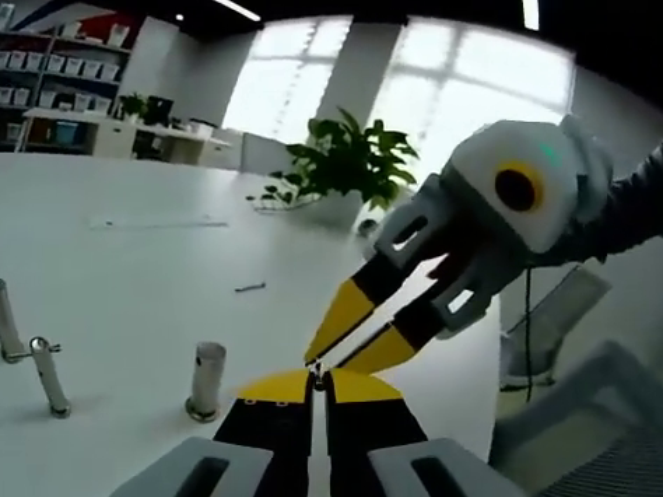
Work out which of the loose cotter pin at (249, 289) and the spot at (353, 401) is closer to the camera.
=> the spot at (353, 401)
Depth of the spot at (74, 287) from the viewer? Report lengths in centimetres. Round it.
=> 22 cm
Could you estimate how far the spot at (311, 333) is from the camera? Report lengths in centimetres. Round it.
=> 34 cm
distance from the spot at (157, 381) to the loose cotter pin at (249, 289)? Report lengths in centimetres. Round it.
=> 20 cm
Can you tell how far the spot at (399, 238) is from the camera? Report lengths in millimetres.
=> 160 mm
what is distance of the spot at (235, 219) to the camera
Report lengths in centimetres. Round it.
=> 64 cm
